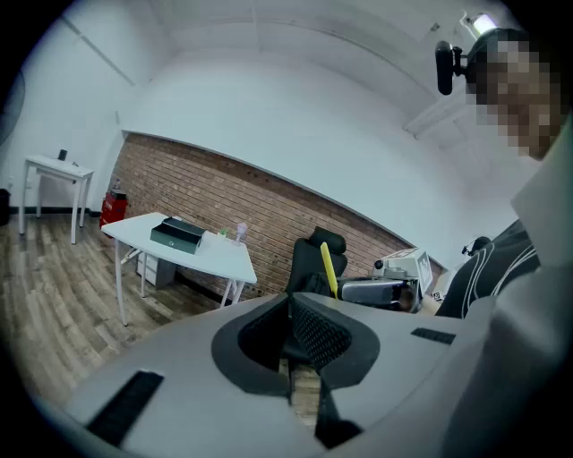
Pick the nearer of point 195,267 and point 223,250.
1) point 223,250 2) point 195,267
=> 2)
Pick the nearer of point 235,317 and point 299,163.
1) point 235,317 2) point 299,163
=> 1)
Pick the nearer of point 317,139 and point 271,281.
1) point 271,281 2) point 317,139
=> 2)
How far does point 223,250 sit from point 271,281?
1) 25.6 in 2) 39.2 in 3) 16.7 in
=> 1)
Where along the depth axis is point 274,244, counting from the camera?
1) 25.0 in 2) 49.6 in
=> 2)
